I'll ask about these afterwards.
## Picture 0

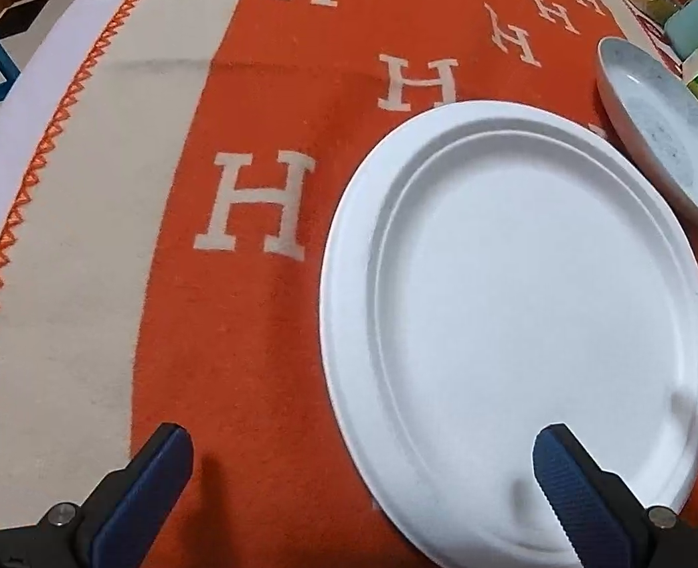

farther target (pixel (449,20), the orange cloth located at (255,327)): pixel (449,20)
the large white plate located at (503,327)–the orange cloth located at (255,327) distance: 94 mm
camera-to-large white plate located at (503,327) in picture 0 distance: 153 mm
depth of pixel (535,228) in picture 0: 172 mm
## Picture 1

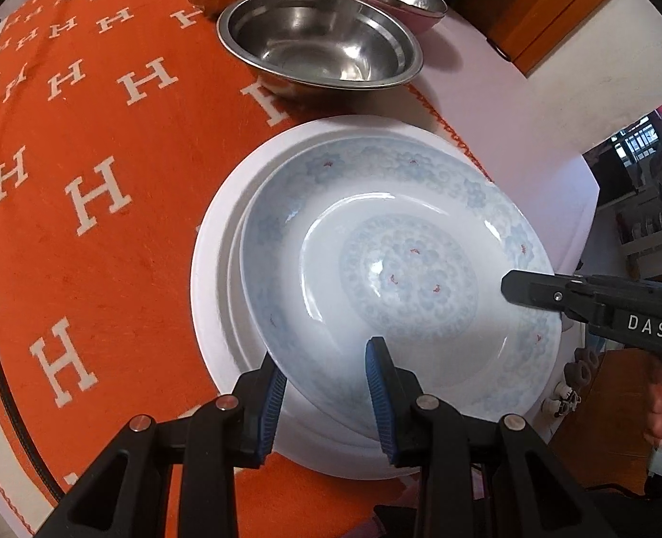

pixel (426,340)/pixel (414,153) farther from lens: pixel (414,153)
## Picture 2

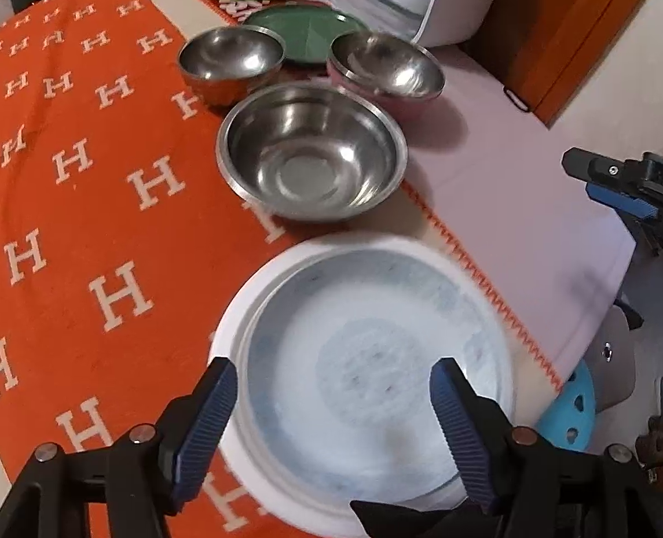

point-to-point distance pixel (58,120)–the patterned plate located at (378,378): 453 mm
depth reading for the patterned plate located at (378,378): 248 mm
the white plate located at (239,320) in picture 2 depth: 239 mm
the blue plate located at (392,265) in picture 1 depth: 155 mm
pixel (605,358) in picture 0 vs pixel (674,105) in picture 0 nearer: pixel (605,358) in picture 0
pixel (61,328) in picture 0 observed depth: 125 mm
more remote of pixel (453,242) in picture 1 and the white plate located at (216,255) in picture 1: pixel (453,242) in picture 1
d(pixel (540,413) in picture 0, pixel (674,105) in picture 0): 327 mm
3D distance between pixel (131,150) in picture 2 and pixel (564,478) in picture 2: 395 mm
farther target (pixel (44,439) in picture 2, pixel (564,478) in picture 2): pixel (44,439) in picture 2
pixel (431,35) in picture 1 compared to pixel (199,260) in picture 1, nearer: pixel (199,260) in picture 1
